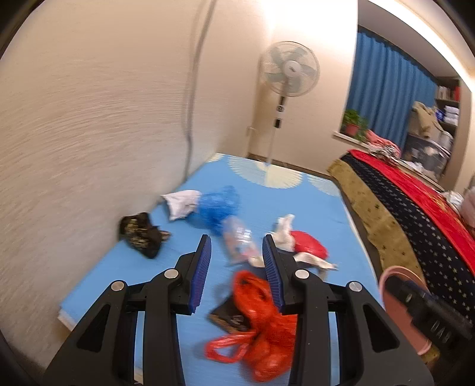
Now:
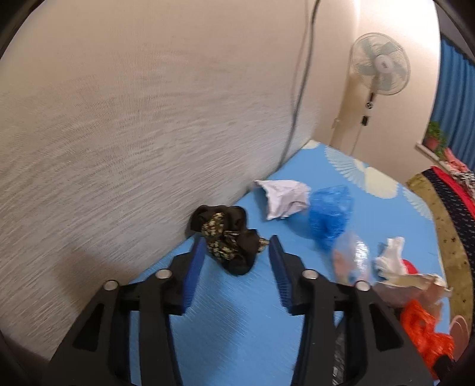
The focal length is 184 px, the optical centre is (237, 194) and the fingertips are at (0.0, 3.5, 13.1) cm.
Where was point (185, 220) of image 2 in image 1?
[113, 228]
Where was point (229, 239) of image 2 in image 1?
[140, 233]
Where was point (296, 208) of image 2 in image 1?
[190, 209]
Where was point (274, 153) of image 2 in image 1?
[175, 171]
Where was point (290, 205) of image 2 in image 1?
[185, 207]
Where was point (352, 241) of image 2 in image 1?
[233, 224]
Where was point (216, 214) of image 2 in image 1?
[133, 219]
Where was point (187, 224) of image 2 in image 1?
[116, 231]
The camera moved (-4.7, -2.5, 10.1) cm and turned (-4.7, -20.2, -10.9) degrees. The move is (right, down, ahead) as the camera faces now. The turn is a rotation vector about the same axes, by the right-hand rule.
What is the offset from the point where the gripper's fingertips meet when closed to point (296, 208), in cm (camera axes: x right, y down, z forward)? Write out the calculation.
In image 1: (190, 209)
Lens distortion: too large to triangulate
Depth by eye: about 23.1 cm
Right of the camera: about 7.7 cm
Down from the camera: about 1.8 cm
Offset = (right, down, depth) - fingertips = (7.7, 1.8, 23.1) - (0.0, 3.5, 13.1) = (7.7, -1.7, 10.0) cm
Between the fingers? no
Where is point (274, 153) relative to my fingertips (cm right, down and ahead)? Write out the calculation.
In image 1: (175, 171)
Lens distortion: too large to triangulate
Depth by eye: about 32.5 cm
Right of the camera: about 6.7 cm
Down from the camera: about -7.4 cm
Offset = (right, down, depth) - fingertips = (6.7, -7.4, 32.5) - (0.0, 3.5, 13.1) = (6.7, -10.9, 19.4) cm
Between the fingers? no
